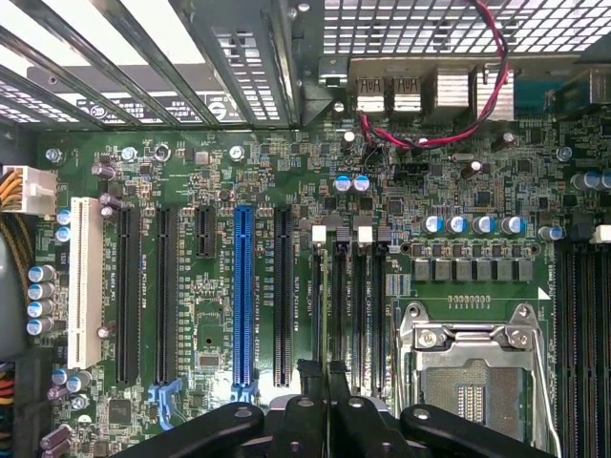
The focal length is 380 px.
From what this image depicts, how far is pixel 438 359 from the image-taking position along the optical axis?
18.6 cm

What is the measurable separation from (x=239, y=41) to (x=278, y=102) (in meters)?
0.051

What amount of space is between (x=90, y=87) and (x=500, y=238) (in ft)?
0.665

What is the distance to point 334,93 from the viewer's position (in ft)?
0.618

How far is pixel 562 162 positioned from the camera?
0.195 meters

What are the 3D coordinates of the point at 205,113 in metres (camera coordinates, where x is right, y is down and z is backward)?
(-0.047, -0.058, -0.179)

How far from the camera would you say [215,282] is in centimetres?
19.8

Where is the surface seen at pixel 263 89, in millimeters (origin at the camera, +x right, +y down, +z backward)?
(-17, -58, -150)

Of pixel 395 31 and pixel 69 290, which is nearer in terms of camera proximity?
pixel 395 31

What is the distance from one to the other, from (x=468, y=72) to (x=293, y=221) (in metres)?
0.109

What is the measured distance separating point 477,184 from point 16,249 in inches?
9.56

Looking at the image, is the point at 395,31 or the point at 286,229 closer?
the point at 395,31

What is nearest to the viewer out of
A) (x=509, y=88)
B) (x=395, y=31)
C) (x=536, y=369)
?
(x=395, y=31)

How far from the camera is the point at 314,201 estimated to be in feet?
0.649

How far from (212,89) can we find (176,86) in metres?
0.014

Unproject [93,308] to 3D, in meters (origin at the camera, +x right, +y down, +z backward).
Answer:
(-0.108, 0.038, -0.190)

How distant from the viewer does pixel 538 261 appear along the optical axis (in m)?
0.193

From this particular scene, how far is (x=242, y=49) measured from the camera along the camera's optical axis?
11.8cm

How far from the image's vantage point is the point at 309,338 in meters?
0.195

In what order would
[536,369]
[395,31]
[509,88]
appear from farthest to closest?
[536,369] → [509,88] → [395,31]

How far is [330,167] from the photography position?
0.198m

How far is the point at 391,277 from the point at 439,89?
0.093 meters

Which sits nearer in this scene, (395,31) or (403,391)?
(395,31)
